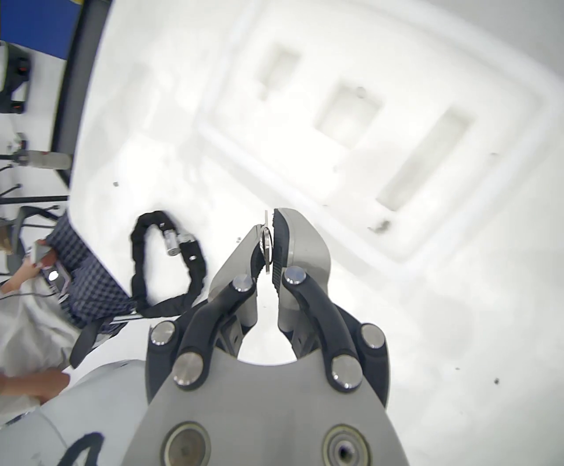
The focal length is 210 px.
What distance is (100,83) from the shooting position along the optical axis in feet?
1.317

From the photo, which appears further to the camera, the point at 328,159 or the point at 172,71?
the point at 172,71

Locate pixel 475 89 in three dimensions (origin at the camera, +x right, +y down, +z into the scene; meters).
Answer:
(0.168, -0.113, 0.159)

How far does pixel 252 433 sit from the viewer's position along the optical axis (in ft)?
0.151

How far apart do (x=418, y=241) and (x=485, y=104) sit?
0.127 m

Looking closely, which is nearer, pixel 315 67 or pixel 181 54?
pixel 315 67

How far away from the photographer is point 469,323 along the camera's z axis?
0.686 feet

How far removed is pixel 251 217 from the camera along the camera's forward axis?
30.1 centimetres

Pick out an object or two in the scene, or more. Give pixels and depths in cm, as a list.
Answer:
- key (265, 241): 10.9 cm

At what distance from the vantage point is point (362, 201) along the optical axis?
0.691 ft

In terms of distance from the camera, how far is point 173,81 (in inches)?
12.79

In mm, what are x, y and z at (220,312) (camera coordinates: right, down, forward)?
(-19, 31, 73)

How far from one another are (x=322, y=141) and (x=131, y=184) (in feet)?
1.220

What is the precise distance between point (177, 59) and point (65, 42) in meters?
1.957

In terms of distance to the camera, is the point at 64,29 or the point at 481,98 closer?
the point at 481,98

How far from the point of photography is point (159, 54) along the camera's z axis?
0.329m

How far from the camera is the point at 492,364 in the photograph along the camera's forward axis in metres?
0.203

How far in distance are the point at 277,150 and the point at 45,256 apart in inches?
34.26
